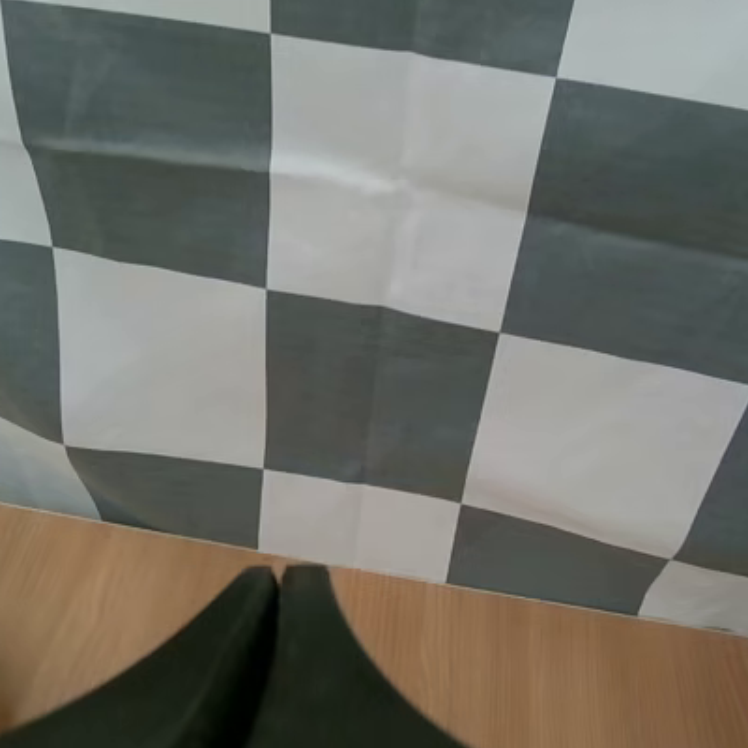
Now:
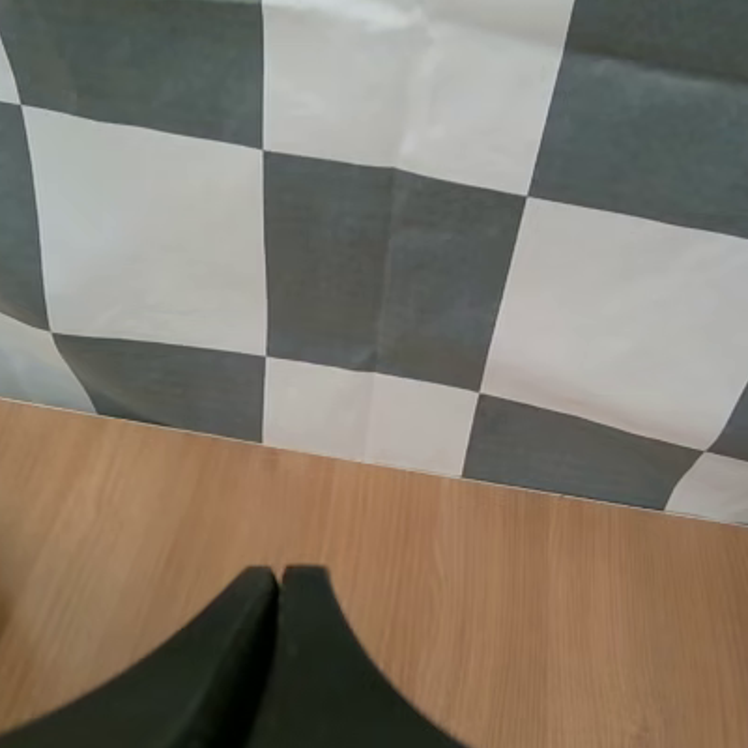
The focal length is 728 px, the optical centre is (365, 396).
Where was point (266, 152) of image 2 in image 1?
[269, 291]
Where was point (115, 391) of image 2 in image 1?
[119, 499]
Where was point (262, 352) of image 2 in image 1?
[260, 465]
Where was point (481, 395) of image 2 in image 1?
[462, 506]
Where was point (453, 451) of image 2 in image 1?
[437, 558]
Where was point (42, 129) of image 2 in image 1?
[69, 268]
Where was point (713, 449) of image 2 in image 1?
[678, 558]
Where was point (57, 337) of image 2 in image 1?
[69, 450]
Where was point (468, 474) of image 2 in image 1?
[452, 580]
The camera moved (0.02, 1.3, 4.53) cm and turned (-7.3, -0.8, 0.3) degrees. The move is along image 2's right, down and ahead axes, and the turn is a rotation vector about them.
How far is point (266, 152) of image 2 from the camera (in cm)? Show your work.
Match in image 1: (269, 291)
Lens distortion: small
With the camera's turn undone = (269, 291) rotated by (7.3, 0.8, -0.3) degrees = (276, 195)
Parallax in y = 195 - 152 = 43 px
Pixels from centre = 195 - 396 = -201 px
Depth = (focal length × move down - pixels from centre × move ahead) / parallax = (728 × 1.3 - (-201) × 4.53) / 43 = (946.4 - (-910.53)) / 43 = 1856.93 / 43 = 43.2 cm
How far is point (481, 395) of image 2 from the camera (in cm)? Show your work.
Match in image 1: (462, 506)
Lens distortion: small
With the camera's turn undone = (462, 506) rotated by (7.3, 0.8, -0.3) degrees = (472, 412)
Parallax in y = 412 - 395 = 17 px
Pixels from centre = 412 - 396 = 16 px
Depth = (focal length × move down - pixels from centre × move ahead) / parallax = (728 × 1.3 - 16 × 4.53) / 17 = (946.4 - 72.48) / 17 = 873.92 / 17 = 51.4 cm
